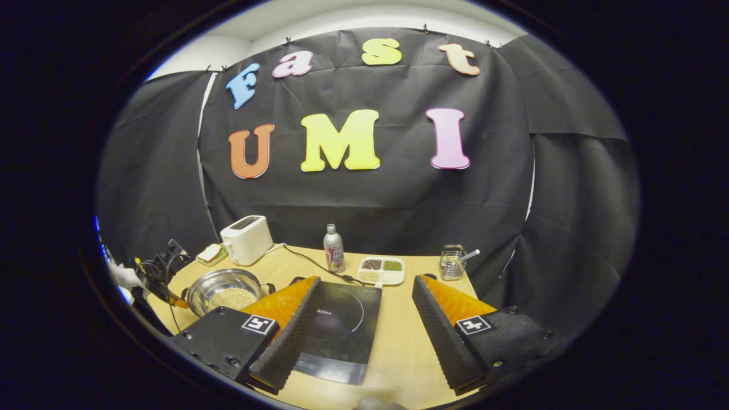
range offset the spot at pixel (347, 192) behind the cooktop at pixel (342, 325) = 42.3cm.
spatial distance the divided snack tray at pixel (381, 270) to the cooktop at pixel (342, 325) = 29.9cm.
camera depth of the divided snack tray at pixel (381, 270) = 61.3cm.
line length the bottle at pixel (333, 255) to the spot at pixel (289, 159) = 52.1cm.
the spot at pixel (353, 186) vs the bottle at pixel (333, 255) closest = The bottle at pixel (333, 255).
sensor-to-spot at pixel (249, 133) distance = 74.7cm.
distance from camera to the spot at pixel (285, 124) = 72.3cm.
